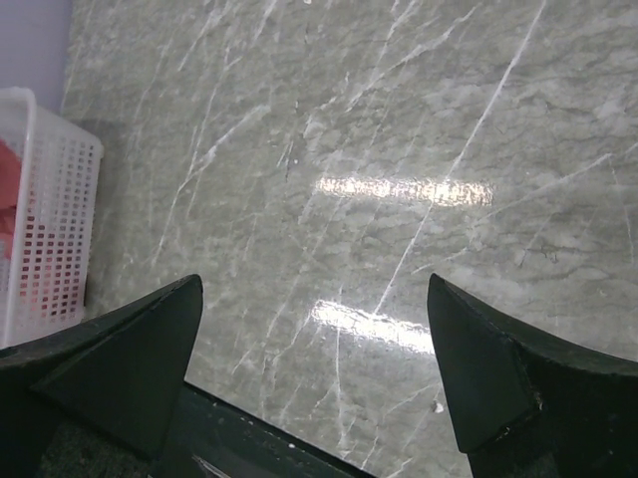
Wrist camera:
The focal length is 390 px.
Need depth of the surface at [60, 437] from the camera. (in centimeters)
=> The camera is 7.2 cm from the surface at [60, 437].
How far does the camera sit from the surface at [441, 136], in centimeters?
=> Roughly 30.2 cm from the viewpoint.
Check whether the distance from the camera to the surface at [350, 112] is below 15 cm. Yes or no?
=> no
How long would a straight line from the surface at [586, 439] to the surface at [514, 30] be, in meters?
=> About 0.297 m, straight-line.
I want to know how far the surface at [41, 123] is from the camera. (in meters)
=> Approximately 0.473 m.
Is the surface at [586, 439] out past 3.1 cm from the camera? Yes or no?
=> yes
